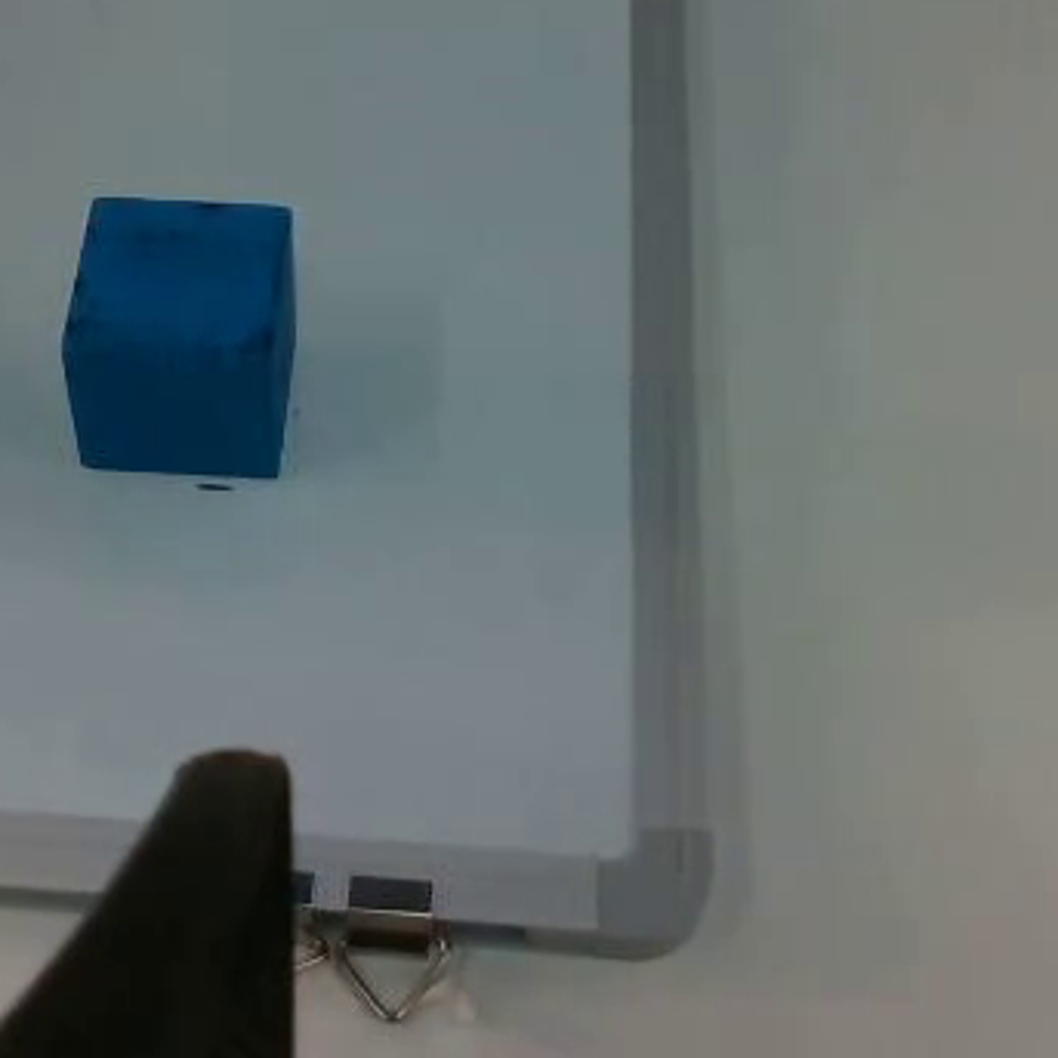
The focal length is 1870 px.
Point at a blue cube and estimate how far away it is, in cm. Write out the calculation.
Pixel: (180, 337)
Edge pixels: (172, 474), (186, 202)
Size in the image = √((186 - 172)² + (474 - 202)²) = 272 px
Actual size ≈ 6.7 cm
Distance = focal length · actual size / size in the image = 1870 · 6.7 / 272 = 46.1 cm
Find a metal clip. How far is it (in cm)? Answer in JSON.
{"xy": [387, 939], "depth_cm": 39.4}
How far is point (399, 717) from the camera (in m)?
0.42
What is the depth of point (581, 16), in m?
0.57
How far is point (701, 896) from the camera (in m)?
0.40
